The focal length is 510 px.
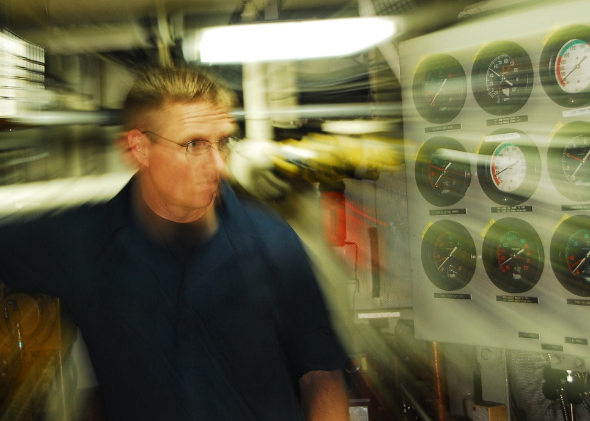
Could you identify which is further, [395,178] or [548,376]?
[395,178]

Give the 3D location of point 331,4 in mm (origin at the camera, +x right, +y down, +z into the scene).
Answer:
(247, -1386, 3404)

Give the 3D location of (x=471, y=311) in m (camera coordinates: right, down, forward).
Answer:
(0.84, 0.48, 2.41)

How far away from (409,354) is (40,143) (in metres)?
2.69

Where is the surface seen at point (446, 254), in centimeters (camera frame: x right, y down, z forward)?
(75, 22, 252)

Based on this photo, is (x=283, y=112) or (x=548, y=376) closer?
(x=548, y=376)

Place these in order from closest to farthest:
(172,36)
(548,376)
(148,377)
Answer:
(148,377) < (548,376) < (172,36)

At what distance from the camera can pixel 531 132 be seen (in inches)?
86.6

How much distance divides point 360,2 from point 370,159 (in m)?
0.84

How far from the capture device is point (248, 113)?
312 cm

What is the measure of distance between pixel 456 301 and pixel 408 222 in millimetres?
566

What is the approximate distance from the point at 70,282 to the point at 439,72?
6.33 feet

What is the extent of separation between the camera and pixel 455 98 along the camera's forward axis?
8.03ft

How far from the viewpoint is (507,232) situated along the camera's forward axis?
7.54 feet

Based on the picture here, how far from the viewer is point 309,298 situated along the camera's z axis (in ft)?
5.78

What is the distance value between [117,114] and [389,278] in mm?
2076

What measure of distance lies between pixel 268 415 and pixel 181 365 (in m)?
0.34

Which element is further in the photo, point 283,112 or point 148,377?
point 283,112

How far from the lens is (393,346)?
9.97 feet

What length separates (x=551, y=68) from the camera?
2.12 meters

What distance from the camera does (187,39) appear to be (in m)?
3.38

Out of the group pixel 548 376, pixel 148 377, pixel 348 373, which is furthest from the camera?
pixel 348 373

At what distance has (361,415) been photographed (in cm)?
271
